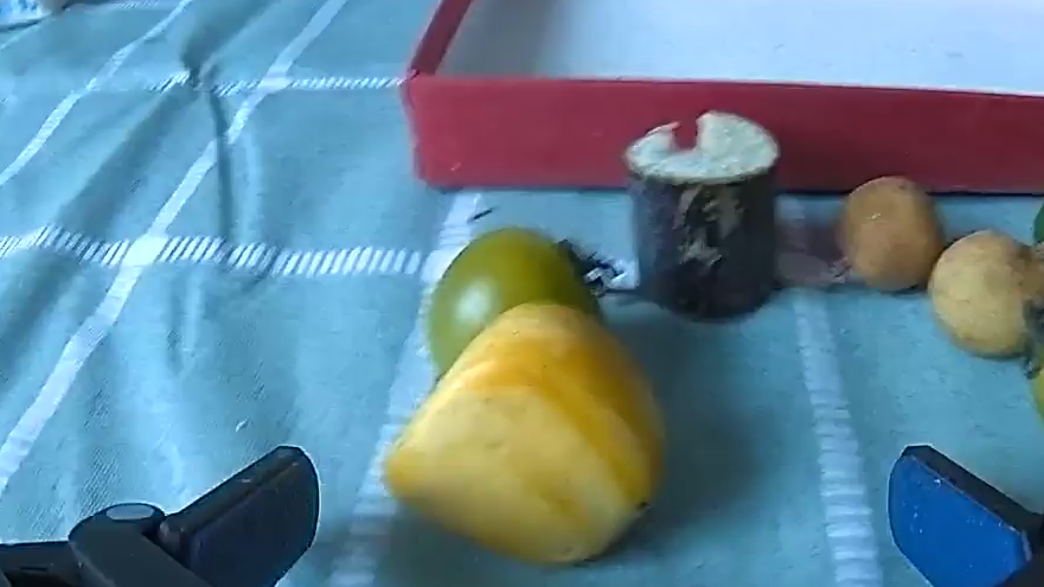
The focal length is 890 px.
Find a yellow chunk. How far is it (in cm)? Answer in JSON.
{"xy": [532, 451], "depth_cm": 14.1}
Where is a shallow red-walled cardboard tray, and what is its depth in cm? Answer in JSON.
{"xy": [941, 50], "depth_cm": 32.3}
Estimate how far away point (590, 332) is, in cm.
15.2
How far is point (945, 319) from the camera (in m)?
0.190
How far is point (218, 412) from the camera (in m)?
0.178
